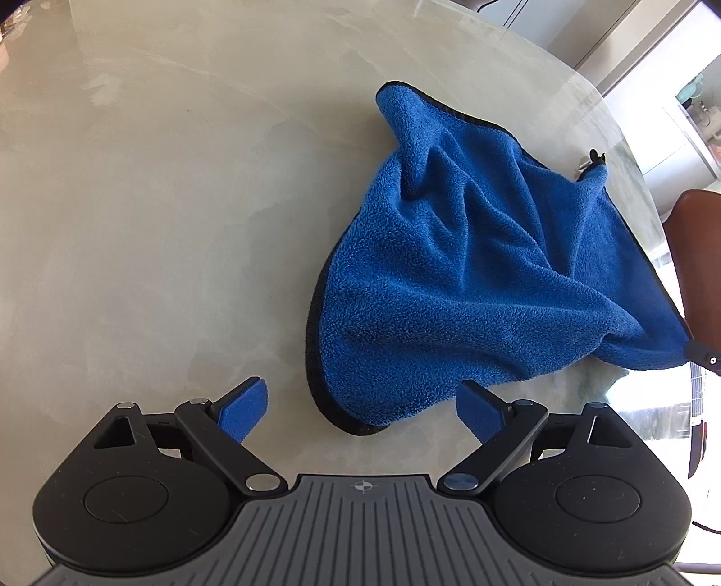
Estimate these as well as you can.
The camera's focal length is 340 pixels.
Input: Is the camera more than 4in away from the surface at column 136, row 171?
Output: yes
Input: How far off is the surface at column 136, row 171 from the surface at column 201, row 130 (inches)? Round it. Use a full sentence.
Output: The distance of the surface at column 201, row 130 from the surface at column 136, row 171 is about 2in.
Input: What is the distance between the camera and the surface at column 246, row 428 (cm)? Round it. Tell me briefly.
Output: The surface at column 246, row 428 sits 11cm from the camera.
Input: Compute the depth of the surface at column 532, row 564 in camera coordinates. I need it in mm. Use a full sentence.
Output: The z-distance from the camera to the surface at column 532, row 564 is 37mm.
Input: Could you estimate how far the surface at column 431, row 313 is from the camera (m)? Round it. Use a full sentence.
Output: In this image, the depth of the surface at column 431, row 313 is roughly 0.17m.
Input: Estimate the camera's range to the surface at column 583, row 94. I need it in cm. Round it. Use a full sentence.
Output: In camera coordinates, the surface at column 583, row 94 has a depth of 44cm.
